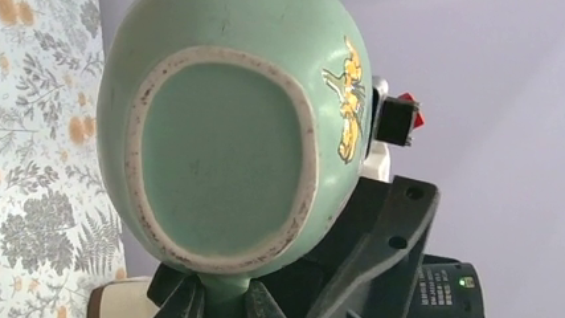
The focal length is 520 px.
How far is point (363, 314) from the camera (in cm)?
21.7
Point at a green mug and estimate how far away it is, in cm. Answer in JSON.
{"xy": [234, 97], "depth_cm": 10.6}
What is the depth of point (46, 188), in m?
0.630
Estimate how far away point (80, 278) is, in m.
0.687
